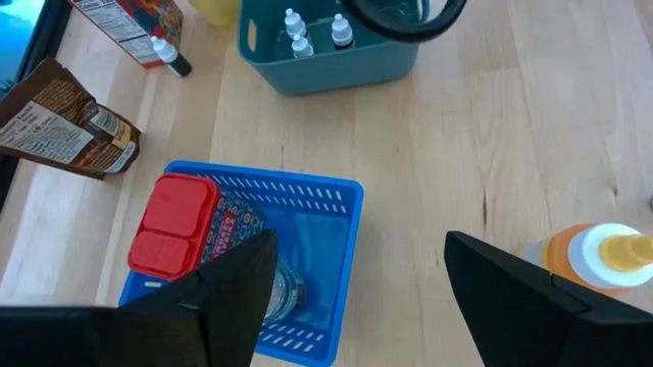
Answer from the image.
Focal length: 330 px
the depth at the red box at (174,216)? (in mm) The z-distance from the camera to the red box at (174,216) is 204 mm.
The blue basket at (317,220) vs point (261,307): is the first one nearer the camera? No
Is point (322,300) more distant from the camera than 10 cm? Yes
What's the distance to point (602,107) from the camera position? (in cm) From the lens, point (602,107) is about 25.2 cm away.
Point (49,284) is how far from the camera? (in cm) From where the picture was taken, point (49,284) is about 30.8 cm away.
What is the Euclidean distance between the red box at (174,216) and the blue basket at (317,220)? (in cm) As the crow flies, the red box at (174,216) to the blue basket at (317,220) is 10.9 cm.
